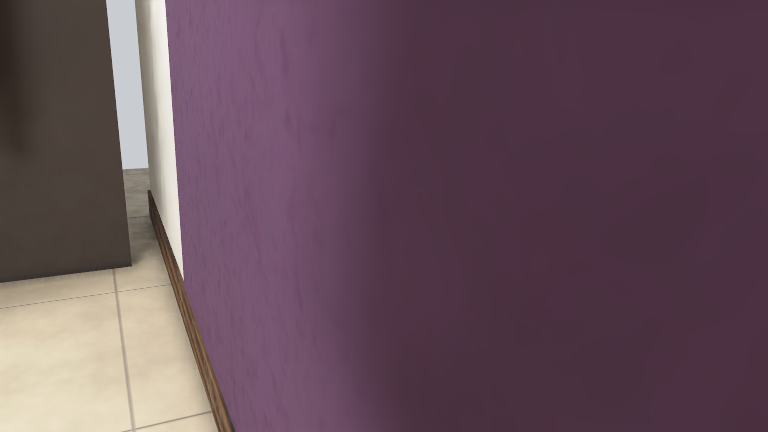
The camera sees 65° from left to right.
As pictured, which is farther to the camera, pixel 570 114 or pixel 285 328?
pixel 285 328

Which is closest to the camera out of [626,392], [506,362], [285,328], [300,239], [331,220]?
[626,392]

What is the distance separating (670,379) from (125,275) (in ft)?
5.676

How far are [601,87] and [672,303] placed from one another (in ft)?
0.244

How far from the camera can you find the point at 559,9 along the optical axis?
8.55 inches

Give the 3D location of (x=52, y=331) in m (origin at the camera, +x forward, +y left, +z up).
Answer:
(1.405, 0.777, -0.271)

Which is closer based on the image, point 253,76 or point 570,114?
point 570,114

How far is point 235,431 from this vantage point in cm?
96.1

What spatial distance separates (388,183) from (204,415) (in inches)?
37.36

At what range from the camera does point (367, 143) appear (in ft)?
1.253

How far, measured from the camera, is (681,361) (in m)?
0.185

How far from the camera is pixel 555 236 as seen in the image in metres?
0.231

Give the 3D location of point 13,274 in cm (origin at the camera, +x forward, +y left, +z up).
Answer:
(163.2, 100.9, -15.9)

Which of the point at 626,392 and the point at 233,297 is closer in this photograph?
the point at 626,392

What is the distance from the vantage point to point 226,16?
71.6 centimetres

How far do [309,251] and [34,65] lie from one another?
1.341 meters

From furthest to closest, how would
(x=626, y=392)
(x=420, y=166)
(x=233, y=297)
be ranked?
(x=233, y=297) → (x=420, y=166) → (x=626, y=392)

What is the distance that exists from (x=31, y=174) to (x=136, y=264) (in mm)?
377

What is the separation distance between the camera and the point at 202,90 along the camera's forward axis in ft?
3.016

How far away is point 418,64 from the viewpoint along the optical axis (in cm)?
31.3

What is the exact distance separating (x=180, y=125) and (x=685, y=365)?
114.6cm

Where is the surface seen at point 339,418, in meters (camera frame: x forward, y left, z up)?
(0.487, 0.036, -0.164)

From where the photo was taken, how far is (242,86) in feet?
2.222
